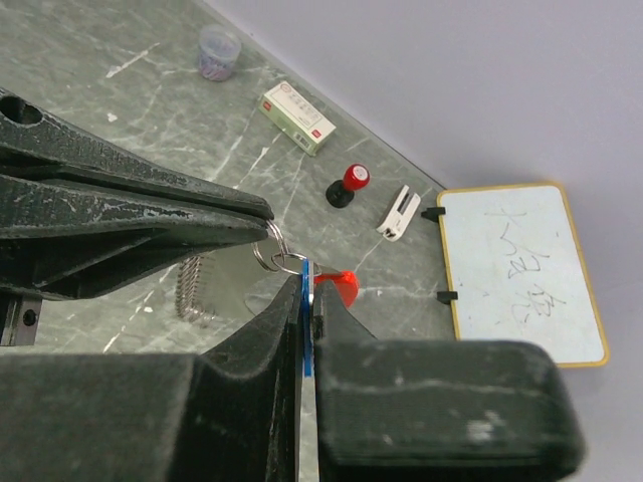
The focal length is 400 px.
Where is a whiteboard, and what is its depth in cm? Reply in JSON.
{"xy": [516, 271], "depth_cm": 61.9}
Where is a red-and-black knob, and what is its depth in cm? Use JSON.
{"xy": [340, 193], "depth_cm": 59.6}
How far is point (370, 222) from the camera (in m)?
0.634
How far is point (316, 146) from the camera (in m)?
0.604
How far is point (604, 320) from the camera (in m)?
0.711
